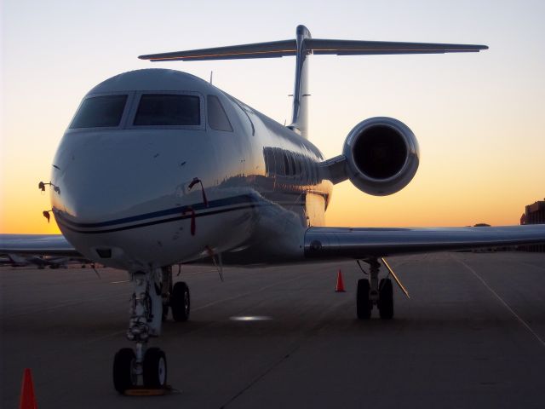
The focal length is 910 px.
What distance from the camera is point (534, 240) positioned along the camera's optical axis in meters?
14.3

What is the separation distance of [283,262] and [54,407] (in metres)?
6.84

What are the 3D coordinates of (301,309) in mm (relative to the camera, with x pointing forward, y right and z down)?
(17375, 546, 2011)

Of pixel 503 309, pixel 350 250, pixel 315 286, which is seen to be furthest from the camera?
pixel 315 286

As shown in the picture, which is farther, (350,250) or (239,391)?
(350,250)

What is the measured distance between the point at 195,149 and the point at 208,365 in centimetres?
238

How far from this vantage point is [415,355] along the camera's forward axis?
10.6 meters

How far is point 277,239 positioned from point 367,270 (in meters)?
22.1

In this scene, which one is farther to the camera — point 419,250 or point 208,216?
point 419,250

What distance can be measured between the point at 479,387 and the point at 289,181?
6976 mm

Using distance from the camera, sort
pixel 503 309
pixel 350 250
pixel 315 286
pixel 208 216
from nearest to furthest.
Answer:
pixel 208 216 → pixel 350 250 → pixel 503 309 → pixel 315 286

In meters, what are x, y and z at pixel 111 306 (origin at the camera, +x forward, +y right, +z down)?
(18.66, -3.30, 2.09)

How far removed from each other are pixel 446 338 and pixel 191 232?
4756 millimetres

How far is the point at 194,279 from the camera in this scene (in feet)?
102

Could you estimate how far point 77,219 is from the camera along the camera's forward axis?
27.2ft

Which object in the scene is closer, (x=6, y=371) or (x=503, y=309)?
(x=6, y=371)

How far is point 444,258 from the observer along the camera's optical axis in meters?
59.4

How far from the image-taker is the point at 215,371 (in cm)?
957

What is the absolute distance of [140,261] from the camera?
28.6 feet

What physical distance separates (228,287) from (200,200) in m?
16.3

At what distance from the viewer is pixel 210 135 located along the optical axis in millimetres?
10180

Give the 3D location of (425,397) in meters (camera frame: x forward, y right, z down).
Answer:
(7.95, 1.34, 1.69)

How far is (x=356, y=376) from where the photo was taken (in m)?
9.12
